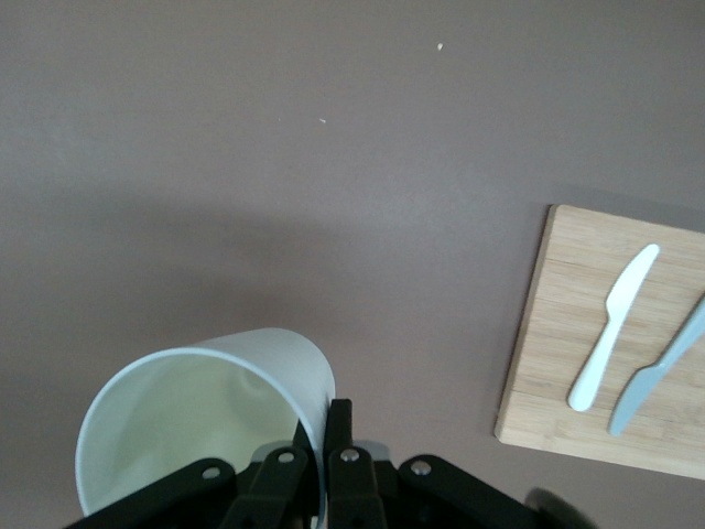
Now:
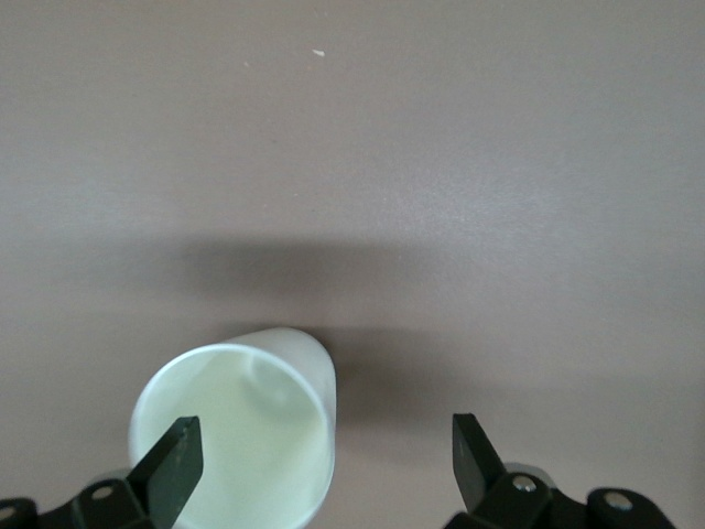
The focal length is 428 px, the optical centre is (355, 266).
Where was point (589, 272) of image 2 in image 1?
[455, 266]
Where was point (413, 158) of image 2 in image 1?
[369, 189]
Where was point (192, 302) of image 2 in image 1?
[229, 253]
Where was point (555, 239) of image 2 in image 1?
[439, 246]
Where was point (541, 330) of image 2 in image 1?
[425, 294]
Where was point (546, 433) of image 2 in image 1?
[421, 351]
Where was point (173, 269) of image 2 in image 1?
[220, 232]
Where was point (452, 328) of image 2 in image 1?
[378, 287]
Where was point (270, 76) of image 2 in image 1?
[294, 128]
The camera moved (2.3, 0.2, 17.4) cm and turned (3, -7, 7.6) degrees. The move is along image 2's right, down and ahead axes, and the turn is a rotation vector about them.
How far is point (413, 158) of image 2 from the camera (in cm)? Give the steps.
Same point in image 1: (369, 189)
Lens distortion: small
Corrected for the turn = (369, 189) rotated by (-3, 7, -7.6) degrees = (412, 207)
Disparity in y = 207 - 158 = 49 px
Pixels from centre = 207 - 266 = -59 px
Depth = (focal length · move down - pixels from centre · move ahead) / disparity = (428 · 0.2 - (-59) · 17.4) / 49 = (85.6 - (-1026.6)) / 49 = 1112.2 / 49 = 22.7 cm
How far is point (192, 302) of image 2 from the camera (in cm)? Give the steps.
Same point in image 1: (229, 253)
Lens distortion: small
Corrected for the turn = (229, 253) rotated by (-3, 7, -7.6) degrees = (285, 288)
Disparity in x = 285 - 192 = 93 px
Pixels from centre = 285 - 355 = -70 px
Depth = (focal length · move right - pixels from centre · move ahead) / disparity = (428 · 2.3 - (-70) · 17.4) / 93 = (984.4 - (-1218)) / 93 = 2202.4 / 93 = 23.7 cm
